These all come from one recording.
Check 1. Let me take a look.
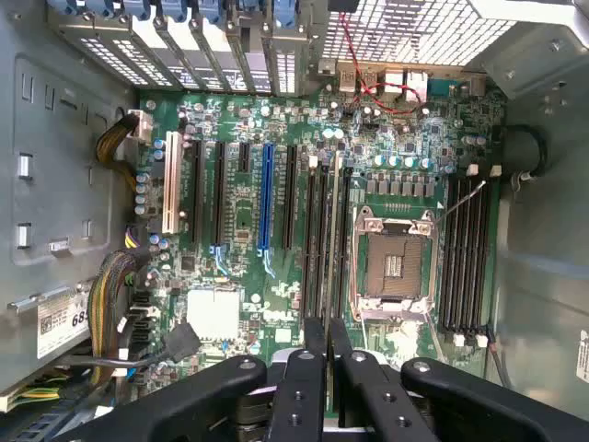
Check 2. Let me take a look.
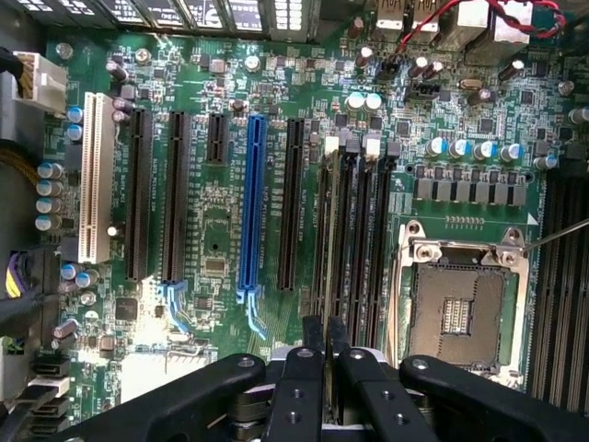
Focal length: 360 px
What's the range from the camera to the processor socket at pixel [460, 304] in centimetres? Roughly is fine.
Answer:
20 cm
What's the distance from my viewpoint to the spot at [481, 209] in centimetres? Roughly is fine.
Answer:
20 cm
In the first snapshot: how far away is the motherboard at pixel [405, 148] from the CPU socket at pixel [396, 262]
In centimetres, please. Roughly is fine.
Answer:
10 cm
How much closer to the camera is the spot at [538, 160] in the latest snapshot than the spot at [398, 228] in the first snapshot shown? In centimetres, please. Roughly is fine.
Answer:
12 cm
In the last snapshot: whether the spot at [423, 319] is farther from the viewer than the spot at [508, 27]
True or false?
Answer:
true
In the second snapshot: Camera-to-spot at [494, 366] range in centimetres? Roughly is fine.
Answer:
20 cm
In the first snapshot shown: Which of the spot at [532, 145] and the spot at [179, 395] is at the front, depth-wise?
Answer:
the spot at [179, 395]
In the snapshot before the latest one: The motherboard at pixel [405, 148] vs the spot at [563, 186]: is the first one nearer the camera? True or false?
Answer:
false
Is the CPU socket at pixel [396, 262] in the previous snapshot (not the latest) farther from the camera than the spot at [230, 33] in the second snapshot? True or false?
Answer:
true
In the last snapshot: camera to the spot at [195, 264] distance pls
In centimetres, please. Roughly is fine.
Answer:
19 cm
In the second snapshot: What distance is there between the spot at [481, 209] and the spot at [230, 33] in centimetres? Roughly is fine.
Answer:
16 cm
